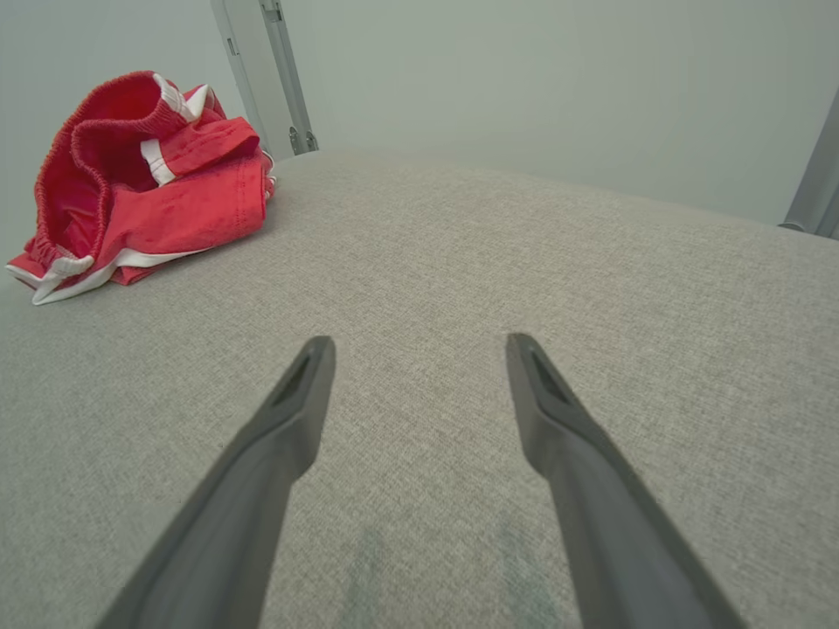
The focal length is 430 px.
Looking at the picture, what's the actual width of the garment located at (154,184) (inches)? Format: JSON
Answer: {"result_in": 6.6}
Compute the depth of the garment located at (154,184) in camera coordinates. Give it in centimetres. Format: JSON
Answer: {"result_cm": 34.2}
